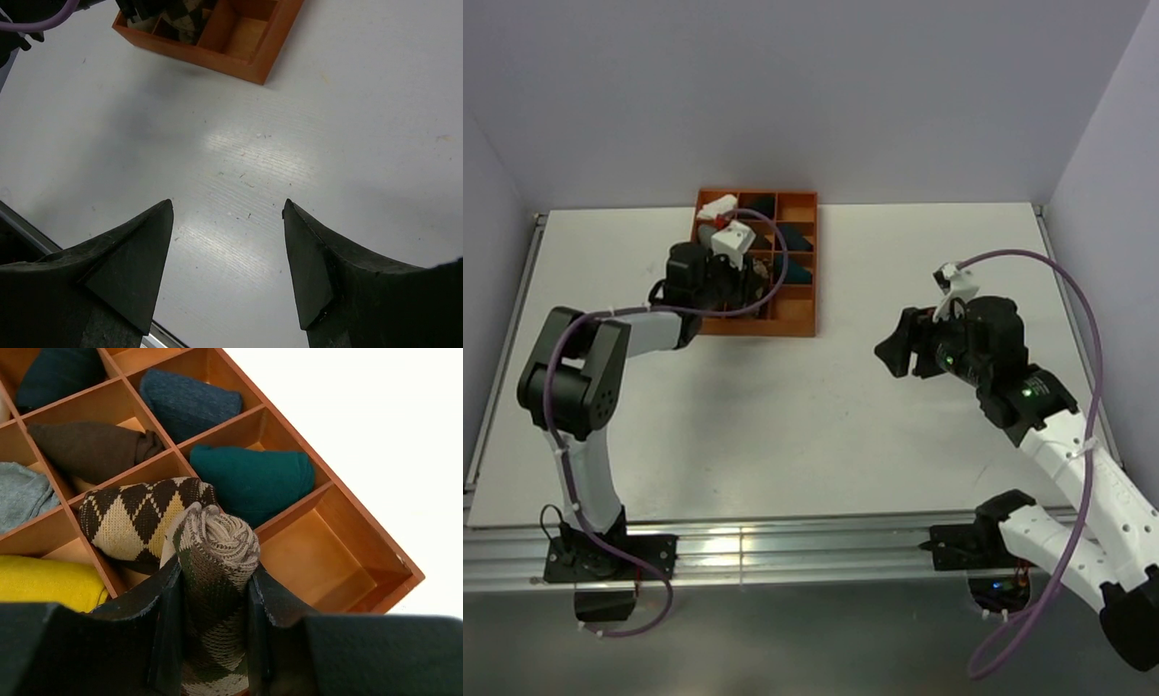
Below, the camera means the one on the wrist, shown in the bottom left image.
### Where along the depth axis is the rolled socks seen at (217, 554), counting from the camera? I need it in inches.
4.1 inches.

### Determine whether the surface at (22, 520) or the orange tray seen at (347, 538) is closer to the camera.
The surface at (22, 520).

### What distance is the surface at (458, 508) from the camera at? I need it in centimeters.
26.1 centimeters.

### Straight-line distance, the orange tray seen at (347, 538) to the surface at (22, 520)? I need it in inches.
9.1 inches.

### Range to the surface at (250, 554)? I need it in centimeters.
11.2 centimeters.

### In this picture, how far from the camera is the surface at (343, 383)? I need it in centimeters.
30.7 centimeters.

